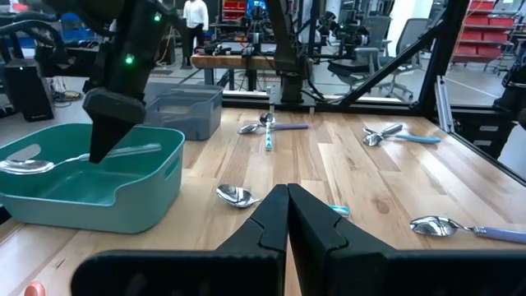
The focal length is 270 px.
The off-center distance of the purple handle @ x=508, y=235 from the gripper centerline is 28 cm to the right.
On the wrist cam picture, the purple handle @ x=508, y=235 is away from where the fingers aim, vertically, by 15 cm down.
